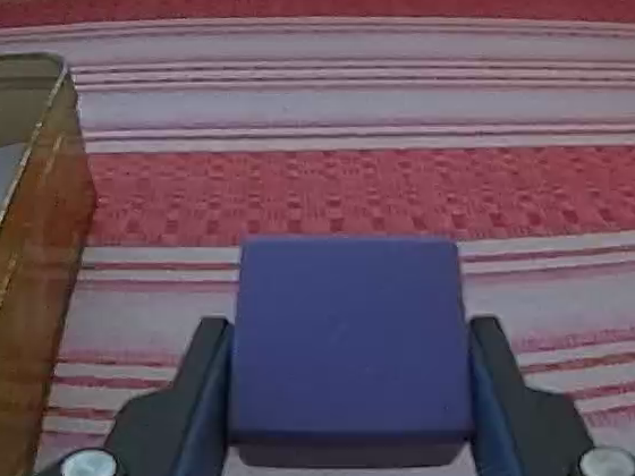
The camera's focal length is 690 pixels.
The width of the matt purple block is 4 cm.
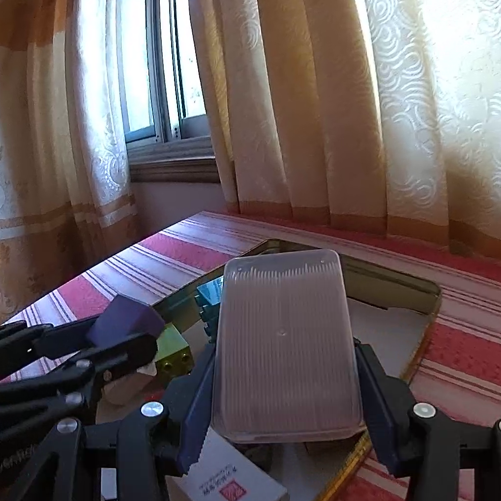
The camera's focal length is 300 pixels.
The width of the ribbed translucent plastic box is 5 cm.
